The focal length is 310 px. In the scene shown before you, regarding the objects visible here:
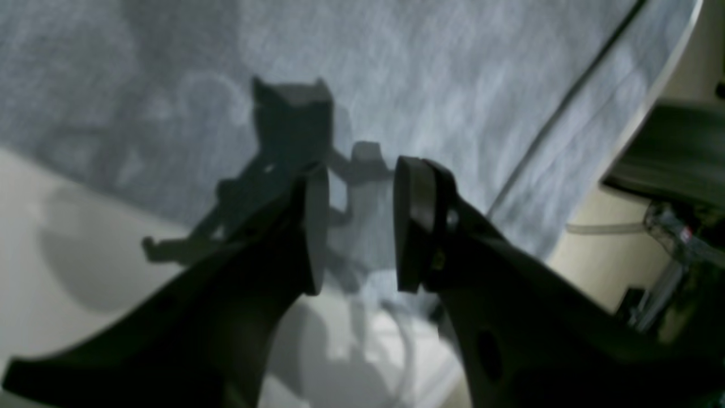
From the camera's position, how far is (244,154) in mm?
162

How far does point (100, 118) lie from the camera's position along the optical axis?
0.465ft

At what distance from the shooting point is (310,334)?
0.671 ft

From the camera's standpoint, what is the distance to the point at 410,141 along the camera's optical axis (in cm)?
18.2

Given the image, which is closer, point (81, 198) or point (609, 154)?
point (81, 198)

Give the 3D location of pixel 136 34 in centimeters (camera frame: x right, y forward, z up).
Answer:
(-10.2, 13.4, 7.6)

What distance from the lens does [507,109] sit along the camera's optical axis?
189 mm

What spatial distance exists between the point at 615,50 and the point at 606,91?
0.080 ft

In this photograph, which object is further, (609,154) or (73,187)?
(609,154)

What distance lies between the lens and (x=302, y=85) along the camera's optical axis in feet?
0.52

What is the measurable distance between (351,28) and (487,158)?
111mm

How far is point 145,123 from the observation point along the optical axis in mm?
146

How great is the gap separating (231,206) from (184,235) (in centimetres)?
3.0

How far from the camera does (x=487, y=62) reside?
0.18m

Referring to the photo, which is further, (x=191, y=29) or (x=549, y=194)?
(x=549, y=194)

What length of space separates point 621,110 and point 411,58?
0.15 metres

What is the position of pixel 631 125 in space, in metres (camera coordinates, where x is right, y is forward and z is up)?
(0.182, 0.211, 0.057)

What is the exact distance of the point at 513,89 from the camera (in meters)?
0.19

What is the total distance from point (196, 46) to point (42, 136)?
0.273 feet

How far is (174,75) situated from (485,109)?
0.549 feet

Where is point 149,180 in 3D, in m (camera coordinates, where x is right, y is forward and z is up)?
(-0.111, 0.155, 0.014)
